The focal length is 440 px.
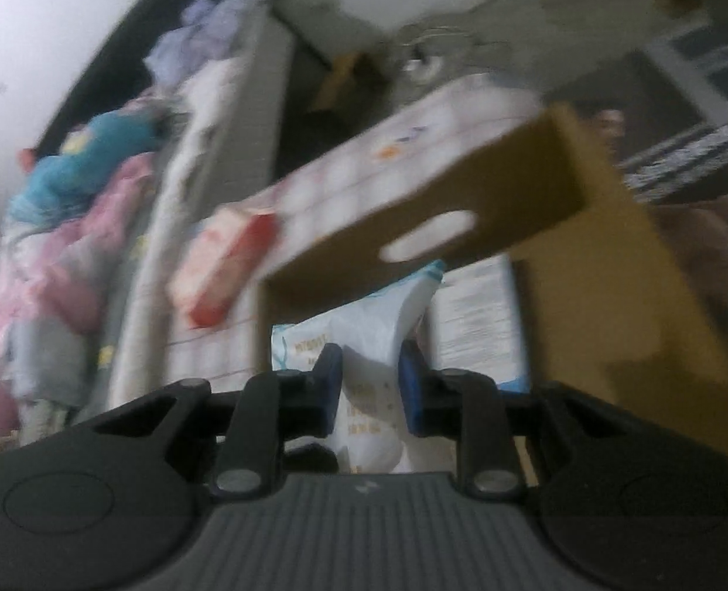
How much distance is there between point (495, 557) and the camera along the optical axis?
0.045 meters

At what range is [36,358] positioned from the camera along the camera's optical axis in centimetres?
68.0

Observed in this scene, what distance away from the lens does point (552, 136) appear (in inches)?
10.23

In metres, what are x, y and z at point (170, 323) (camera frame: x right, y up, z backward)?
(-0.319, -0.052, -0.674)

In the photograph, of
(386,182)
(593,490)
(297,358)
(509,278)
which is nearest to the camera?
(593,490)

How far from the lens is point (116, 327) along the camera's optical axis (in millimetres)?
749

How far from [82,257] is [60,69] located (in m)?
1.556

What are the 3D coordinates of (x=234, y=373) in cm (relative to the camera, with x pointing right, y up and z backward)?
(-16.2, -9.9, -52.7)

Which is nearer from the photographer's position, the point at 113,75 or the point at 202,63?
the point at 202,63

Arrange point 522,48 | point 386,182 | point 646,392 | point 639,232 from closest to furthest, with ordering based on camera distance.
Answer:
1. point 639,232
2. point 646,392
3. point 386,182
4. point 522,48

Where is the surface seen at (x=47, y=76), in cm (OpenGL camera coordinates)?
(-168.6, 109.9, -162.6)

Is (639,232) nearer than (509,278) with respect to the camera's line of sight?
Yes

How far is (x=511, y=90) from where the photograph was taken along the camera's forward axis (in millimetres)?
471

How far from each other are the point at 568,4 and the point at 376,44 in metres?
0.862

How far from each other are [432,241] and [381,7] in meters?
1.647

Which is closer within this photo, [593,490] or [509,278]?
[593,490]

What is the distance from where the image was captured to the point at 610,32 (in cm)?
91.0

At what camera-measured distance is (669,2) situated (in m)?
0.745

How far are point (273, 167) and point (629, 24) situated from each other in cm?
110.5

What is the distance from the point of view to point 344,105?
134.6 centimetres

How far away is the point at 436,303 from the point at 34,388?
0.798m

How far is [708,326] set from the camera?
15.0cm

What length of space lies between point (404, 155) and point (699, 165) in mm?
336
